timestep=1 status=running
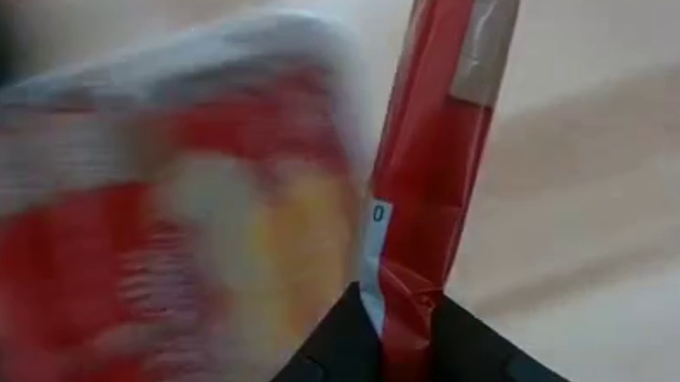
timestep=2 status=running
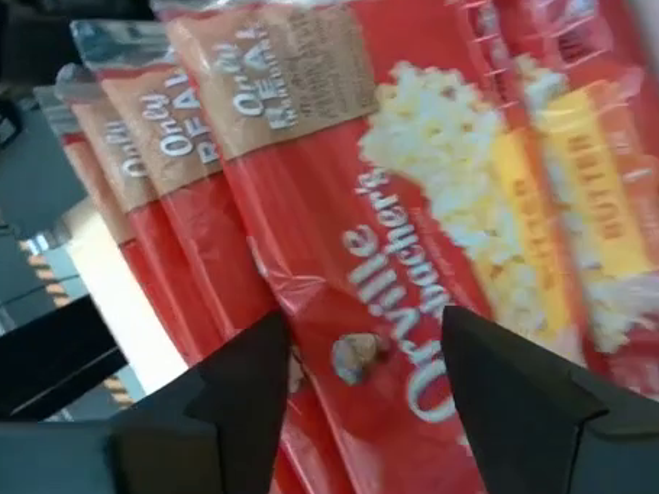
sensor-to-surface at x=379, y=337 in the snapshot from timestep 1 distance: 0.079 m
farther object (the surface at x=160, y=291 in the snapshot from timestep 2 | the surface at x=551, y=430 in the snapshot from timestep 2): the surface at x=160, y=291 in the snapshot from timestep 2
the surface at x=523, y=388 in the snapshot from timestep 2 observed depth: 0.071 m
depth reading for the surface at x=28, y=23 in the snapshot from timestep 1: 0.266 m
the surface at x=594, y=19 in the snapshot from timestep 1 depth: 0.297 m
